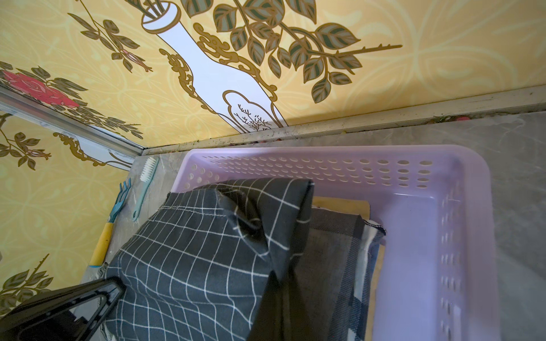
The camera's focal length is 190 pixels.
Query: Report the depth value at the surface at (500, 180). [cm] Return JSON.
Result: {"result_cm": 17.3}
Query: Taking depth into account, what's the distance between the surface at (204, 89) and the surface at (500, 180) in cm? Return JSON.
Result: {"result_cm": 36.9}
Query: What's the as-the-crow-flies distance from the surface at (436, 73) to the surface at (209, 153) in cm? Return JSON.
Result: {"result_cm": 28.8}
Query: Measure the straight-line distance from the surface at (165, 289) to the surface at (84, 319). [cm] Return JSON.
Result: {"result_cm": 11.2}
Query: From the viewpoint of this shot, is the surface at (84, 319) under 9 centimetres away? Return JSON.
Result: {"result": false}
